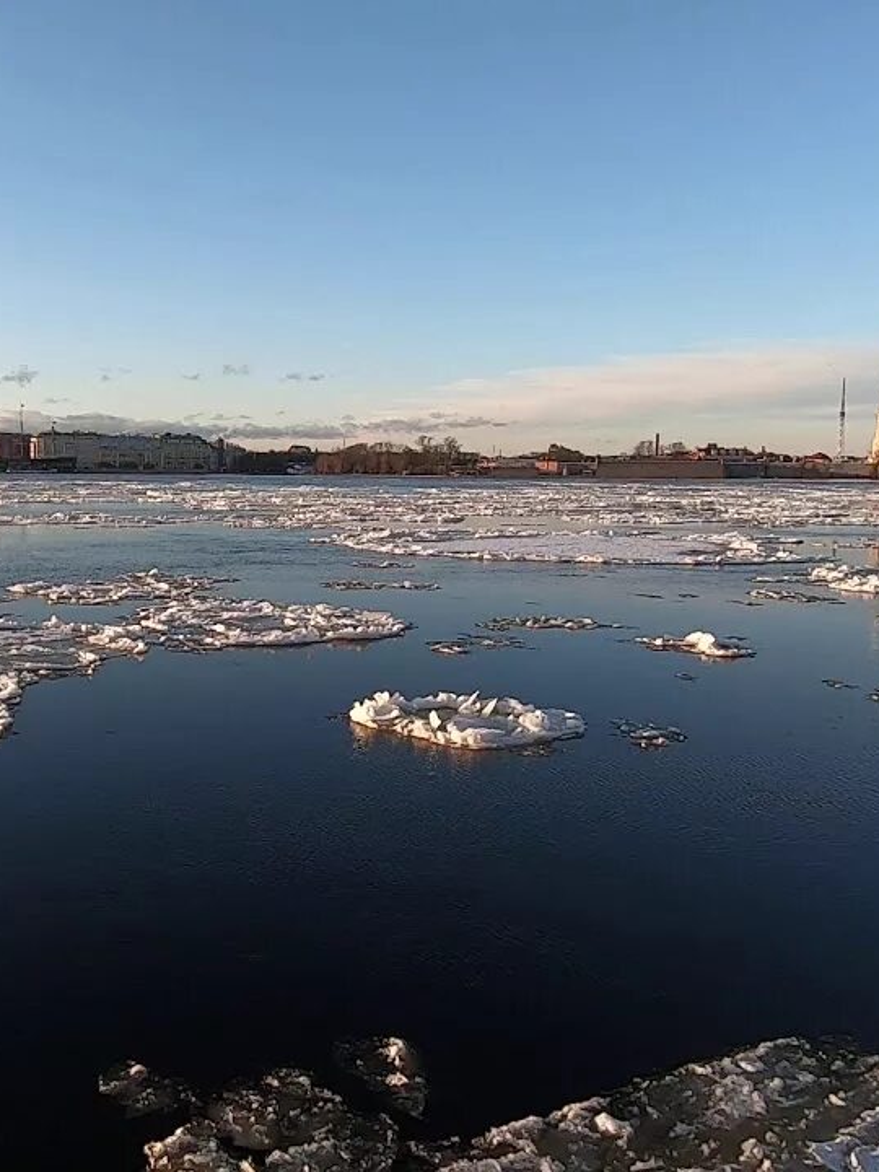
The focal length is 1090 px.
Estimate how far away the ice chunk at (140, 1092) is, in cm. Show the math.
Endpoints: (104, 1074), (182, 1112)
True span ≈ 26.4 cm
Apparent span = √((182 - 104)² + (1112 - 1074)²) = 87 px
Depth = focal length × true span / apparent span = 1090 × 26.4 / 87 = 330.8 cm
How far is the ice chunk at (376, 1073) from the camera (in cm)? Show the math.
Endpoints: (339, 1044), (422, 1116)
True span ≈ 34.6 cm
Apparent span = √((422 - 339)² + (1116 - 1044)²) = 110 px
Depth = focal length × true span / apparent span = 1090 × 34.6 / 110 = 342.9 cm
